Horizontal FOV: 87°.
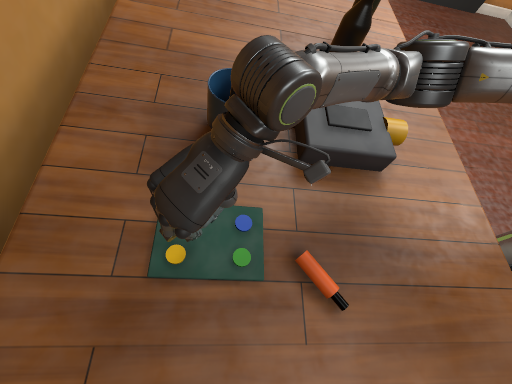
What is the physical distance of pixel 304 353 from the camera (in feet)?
1.306

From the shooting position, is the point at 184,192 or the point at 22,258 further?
the point at 22,258

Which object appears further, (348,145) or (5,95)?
(5,95)

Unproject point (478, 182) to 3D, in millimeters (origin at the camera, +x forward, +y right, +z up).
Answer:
(1975, 1636, 70)

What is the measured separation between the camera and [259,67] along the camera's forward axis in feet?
0.842

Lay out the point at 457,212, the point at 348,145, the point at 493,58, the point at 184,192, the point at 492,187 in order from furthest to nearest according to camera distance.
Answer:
1. the point at 492,187
2. the point at 457,212
3. the point at 348,145
4. the point at 493,58
5. the point at 184,192

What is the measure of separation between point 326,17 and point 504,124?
2501mm

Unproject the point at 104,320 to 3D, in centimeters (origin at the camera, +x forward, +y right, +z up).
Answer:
(37.0, -20.9, -17.7)

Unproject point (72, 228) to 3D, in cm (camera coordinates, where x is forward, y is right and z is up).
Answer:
(41.9, -28.6, -5.7)

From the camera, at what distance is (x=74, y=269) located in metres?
0.393

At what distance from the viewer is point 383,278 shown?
480mm

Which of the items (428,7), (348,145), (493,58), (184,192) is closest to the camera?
(184,192)

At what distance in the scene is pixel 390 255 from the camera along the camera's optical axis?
19.86 inches

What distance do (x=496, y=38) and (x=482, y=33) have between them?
0.606 ft

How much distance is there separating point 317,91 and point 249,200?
266 millimetres

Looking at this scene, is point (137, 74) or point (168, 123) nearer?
point (168, 123)

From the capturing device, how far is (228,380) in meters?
0.365

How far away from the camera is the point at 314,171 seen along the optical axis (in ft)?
0.964

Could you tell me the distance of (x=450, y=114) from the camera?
2.313 m

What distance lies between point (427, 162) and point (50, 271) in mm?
775

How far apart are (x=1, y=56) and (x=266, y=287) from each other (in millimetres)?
775

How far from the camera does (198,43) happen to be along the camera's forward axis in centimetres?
69.2

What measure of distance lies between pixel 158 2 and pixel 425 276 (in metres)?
0.930
